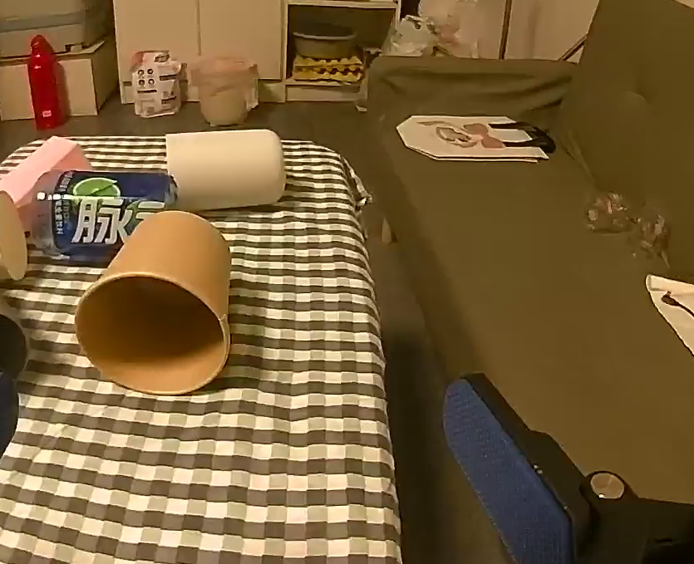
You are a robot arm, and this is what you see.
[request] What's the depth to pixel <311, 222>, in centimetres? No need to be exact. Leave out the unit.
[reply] 45
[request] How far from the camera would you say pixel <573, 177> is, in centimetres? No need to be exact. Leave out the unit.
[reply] 105
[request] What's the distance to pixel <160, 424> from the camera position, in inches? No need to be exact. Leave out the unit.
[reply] 11
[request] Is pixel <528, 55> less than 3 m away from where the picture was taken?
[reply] Yep.
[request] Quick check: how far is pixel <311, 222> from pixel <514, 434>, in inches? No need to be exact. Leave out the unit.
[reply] 15
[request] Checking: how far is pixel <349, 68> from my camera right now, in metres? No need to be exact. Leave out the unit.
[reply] 2.06
